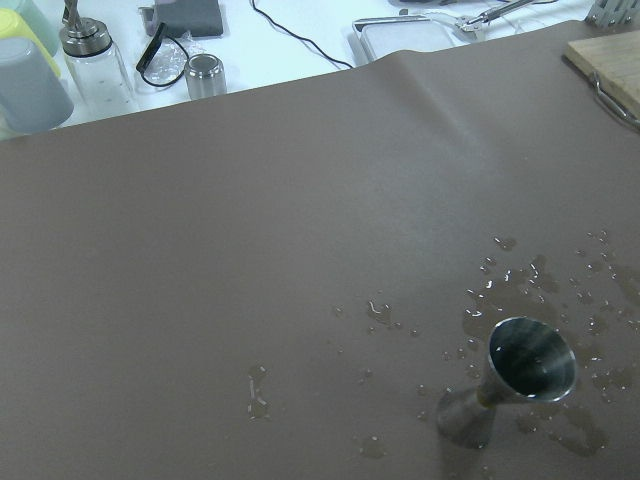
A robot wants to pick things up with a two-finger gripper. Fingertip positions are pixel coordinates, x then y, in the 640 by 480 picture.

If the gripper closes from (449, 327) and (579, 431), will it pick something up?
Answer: Yes

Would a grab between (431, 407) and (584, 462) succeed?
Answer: No

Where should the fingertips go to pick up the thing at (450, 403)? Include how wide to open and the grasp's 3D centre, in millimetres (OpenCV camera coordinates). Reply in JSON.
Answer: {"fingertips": [[467, 329], [563, 424]], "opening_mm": 70, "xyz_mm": [111, 76, 268]}

